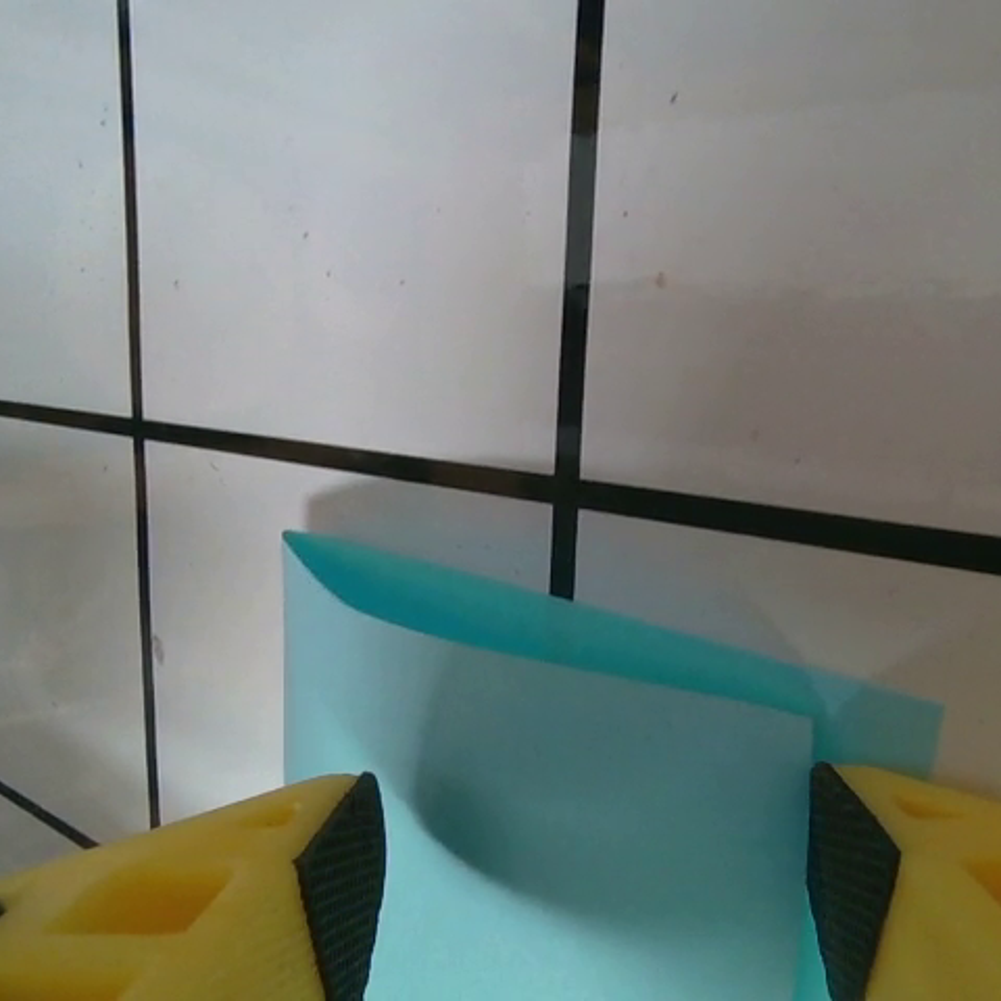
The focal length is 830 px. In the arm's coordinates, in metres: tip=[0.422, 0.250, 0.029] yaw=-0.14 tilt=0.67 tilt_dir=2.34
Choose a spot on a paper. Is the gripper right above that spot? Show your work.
Paper: pixel (591, 772)
Where the gripper would land: (643, 777)
Error right in the image ≈ -0.007 m
Error up in the image ≈ -0.001 m
Image right, in the arm's axes = (cos(yaw), sin(yaw)) = (cos(-0.14), sin(-0.14)) = (0.990, -0.140)
Image up, in the arm's axes = (-sin(yaw), cos(yaw)) = (0.140, 0.990)
Move = error right * image right + error up * image up = -0.007 * (0.990, -0.140) + (-0.001) * (0.140, 0.990) = (-0.007, 0.000) m
Target = tip + move = (0.422, 0.250) + (-0.007, 0.000) = (0.415, 0.250) m
Length of the move = sqrt((-0.007)^2 + 0.000^2) = 0.007 m
Lined up (within 0.02 m)? 0.007 < 0.02, so yes
